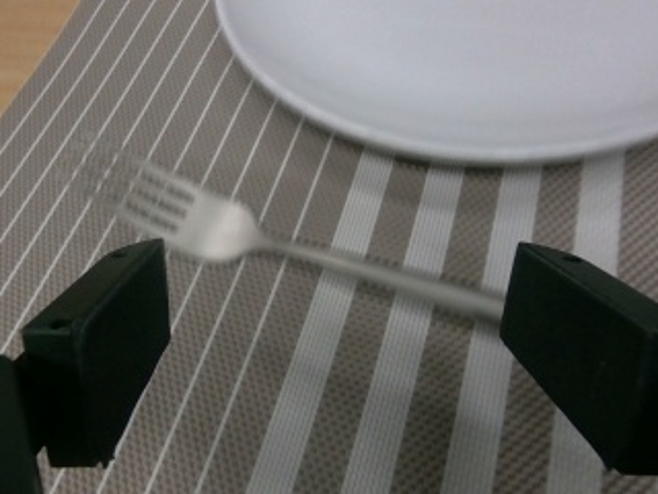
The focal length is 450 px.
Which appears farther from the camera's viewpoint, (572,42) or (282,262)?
(572,42)

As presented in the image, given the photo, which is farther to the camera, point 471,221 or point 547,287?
point 471,221

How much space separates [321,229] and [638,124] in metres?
0.094

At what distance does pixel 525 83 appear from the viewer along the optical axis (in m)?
0.159

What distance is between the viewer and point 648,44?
16.1 centimetres

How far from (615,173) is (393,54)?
0.085 m

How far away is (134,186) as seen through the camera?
153 mm

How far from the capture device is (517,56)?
0.164 meters

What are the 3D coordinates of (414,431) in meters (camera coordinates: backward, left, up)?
(-0.116, -0.022, -0.047)

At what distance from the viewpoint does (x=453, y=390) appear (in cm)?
12.0

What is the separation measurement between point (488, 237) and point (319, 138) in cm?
6.5

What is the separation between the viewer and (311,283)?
0.443 ft

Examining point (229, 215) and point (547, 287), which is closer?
point (547, 287)

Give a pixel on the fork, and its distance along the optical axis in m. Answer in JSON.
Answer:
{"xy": [268, 241], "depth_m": 0.139}

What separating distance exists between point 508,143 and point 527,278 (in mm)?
58

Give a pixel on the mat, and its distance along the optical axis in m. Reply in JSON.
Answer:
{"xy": [391, 392], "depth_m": 0.121}

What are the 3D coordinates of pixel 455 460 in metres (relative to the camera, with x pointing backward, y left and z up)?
(-0.113, -0.031, -0.053)

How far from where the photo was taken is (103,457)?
0.217 feet

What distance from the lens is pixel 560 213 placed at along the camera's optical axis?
0.458 ft

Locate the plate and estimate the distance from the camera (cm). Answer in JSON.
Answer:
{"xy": [492, 62], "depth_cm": 16.4}
